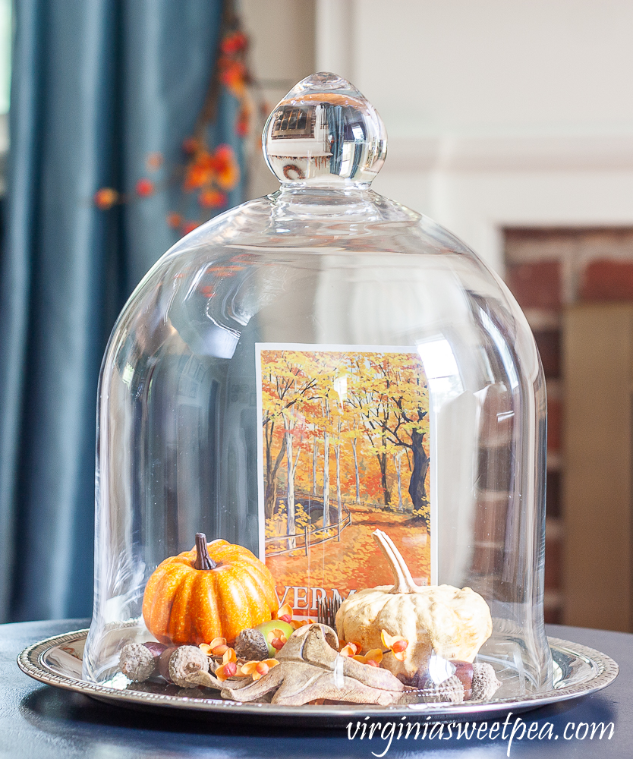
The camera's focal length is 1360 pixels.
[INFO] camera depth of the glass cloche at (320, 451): 826 millimeters
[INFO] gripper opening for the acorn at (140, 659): 23 millimeters
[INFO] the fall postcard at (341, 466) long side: 151 millimeters
